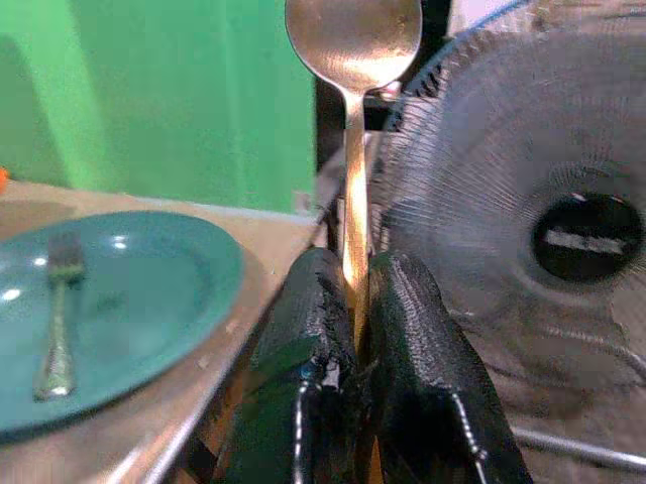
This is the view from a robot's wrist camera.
camera proximity pixel (178, 331) vs pixel (77, 85): pixel (178, 331)
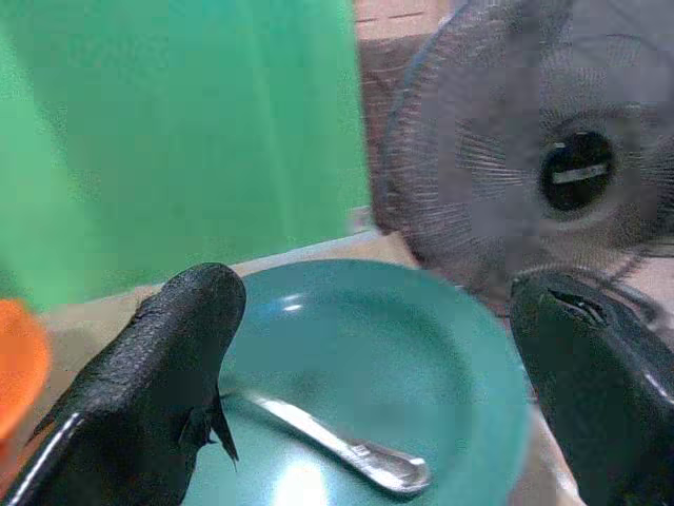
camera proximity pixel (158, 199) vs pixel (162, 385): pixel (162, 385)
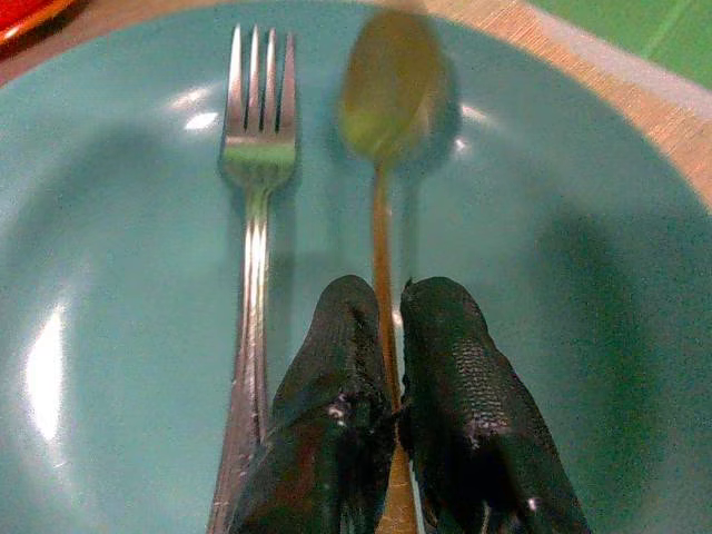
camera proximity pixel (78, 362) vs pixel (615, 51): pixel (78, 362)
